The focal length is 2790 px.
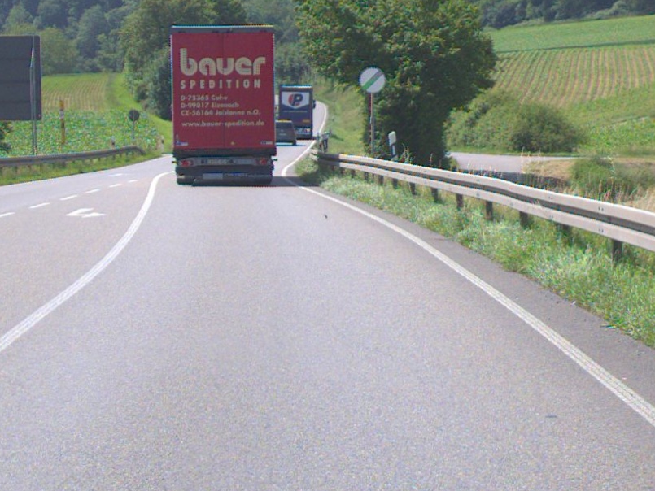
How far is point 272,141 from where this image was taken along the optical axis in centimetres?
6820

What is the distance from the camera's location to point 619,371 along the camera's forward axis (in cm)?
1708

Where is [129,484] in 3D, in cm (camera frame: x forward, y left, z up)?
(1172, 83, -100)

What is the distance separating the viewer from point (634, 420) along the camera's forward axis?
14285 millimetres

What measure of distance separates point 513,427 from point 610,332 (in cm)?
605

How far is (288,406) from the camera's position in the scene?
1501 centimetres

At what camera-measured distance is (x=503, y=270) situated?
2818 cm

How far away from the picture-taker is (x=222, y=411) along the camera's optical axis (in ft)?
48.0

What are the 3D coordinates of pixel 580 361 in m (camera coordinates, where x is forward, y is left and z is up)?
(17.68, -1.60, -0.73)

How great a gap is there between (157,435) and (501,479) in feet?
7.53

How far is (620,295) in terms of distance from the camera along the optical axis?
22588 mm

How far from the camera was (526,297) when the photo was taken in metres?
24.1

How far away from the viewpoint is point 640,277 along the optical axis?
23.1 metres

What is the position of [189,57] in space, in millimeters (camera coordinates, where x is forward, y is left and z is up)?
(67855, 3348, 4559)
